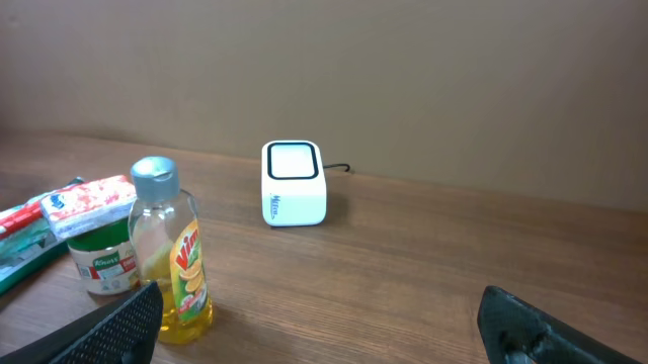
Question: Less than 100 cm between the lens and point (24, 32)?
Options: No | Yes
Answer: Yes

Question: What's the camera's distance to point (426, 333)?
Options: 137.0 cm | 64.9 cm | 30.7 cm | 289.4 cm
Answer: 30.7 cm

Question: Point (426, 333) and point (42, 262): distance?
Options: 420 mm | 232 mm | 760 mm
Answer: 420 mm

